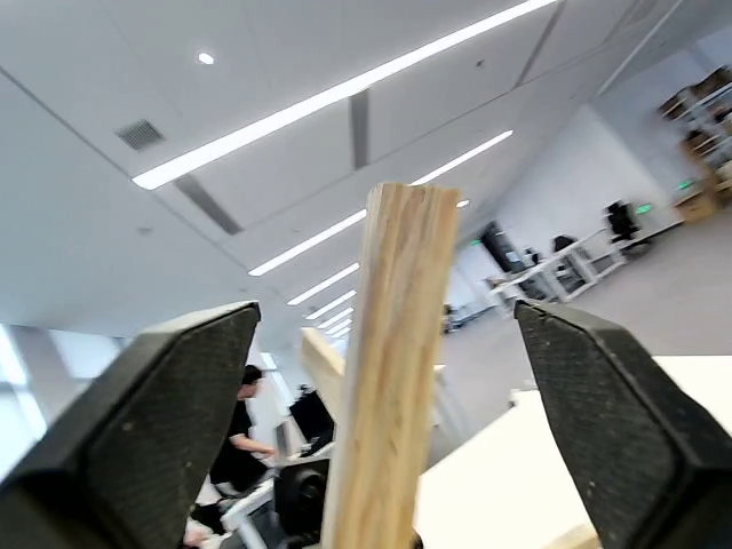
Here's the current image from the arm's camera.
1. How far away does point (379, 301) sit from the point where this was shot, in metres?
I'd estimate 0.093 metres.
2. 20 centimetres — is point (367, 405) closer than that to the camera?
yep
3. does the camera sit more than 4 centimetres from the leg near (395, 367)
yep
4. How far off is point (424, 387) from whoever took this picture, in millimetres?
91 millimetres, roughly.
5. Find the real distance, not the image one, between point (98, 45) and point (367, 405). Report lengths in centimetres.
Estimated: 205.0 centimetres.
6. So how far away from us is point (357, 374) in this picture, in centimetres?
Looks like 9.1 centimetres.
